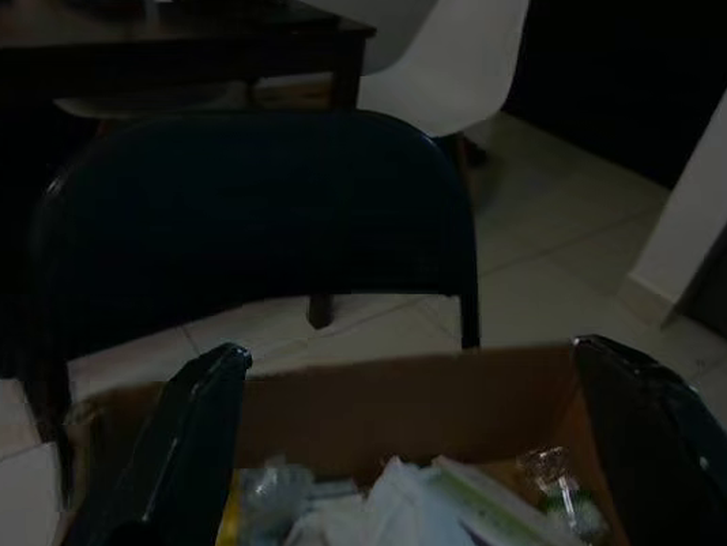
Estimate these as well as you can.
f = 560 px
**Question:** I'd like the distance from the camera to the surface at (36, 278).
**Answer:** 42.6 centimeters

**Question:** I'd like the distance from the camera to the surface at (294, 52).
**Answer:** 88.8 centimeters

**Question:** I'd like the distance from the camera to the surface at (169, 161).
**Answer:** 45.3 centimeters

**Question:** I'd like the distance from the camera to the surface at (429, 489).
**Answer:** 47.0 centimeters

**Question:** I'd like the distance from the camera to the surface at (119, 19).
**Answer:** 81.3 centimeters

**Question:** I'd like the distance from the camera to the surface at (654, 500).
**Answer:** 8.1 centimeters

